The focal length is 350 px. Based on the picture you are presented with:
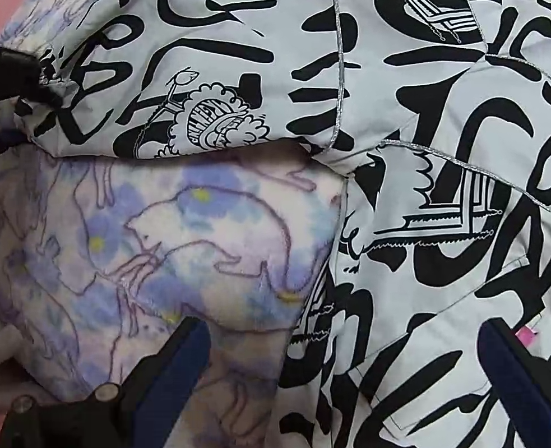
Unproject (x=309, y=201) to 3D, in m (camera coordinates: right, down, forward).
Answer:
(0.022, -0.015, 0.221)

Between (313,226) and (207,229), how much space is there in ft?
0.235

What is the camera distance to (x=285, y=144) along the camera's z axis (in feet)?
0.741

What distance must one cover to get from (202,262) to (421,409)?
0.588ft

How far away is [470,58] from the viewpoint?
0.199 m

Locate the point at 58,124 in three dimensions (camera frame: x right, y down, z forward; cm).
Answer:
(-20.6, -8.9, 26.3)

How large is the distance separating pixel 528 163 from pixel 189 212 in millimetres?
235

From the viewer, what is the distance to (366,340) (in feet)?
0.661

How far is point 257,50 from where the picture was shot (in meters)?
0.229

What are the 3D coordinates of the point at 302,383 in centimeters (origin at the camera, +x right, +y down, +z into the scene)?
(1.3, 9.9, 19.8)

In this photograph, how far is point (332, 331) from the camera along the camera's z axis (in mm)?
193

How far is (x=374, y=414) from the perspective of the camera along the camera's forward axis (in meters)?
0.194

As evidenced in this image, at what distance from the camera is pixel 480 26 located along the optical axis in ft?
0.666

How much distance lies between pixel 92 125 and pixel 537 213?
13.50 inches

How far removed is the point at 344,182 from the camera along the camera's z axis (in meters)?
0.217

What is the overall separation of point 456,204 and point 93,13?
364 millimetres

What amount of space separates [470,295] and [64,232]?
0.318 metres

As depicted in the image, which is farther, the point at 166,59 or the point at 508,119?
the point at 166,59

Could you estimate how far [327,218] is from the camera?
21.8 cm
